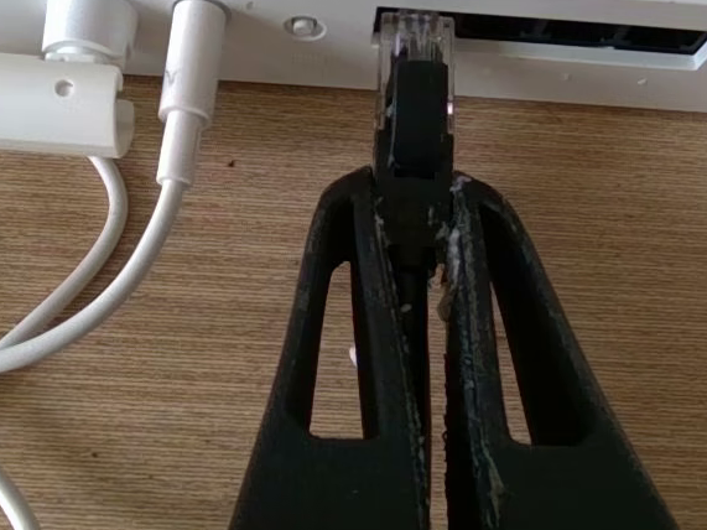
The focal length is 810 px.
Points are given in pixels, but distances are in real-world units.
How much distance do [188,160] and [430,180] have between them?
0.035 meters

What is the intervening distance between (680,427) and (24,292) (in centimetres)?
11.0

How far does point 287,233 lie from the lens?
138mm

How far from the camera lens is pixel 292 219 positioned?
138mm

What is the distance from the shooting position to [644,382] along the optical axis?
13.6cm

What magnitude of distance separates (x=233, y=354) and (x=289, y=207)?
27 mm

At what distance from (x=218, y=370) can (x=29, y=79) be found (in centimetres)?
5.3

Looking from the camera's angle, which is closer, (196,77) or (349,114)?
(196,77)

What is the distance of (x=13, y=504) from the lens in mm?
115

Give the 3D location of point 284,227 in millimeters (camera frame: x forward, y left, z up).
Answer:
(138, 12, 7)

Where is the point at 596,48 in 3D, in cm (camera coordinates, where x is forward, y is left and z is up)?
(13.4, -4.0, 3.6)

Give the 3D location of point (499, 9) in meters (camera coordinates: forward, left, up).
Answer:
(0.121, -0.022, 0.039)

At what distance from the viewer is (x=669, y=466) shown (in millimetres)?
133

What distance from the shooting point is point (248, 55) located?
0.134 meters

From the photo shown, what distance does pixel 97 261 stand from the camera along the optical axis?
0.131m

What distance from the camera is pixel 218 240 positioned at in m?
0.136

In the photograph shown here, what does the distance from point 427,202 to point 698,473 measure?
66 mm

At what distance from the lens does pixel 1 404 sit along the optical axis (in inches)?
4.98

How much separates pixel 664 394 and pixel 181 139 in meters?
0.088
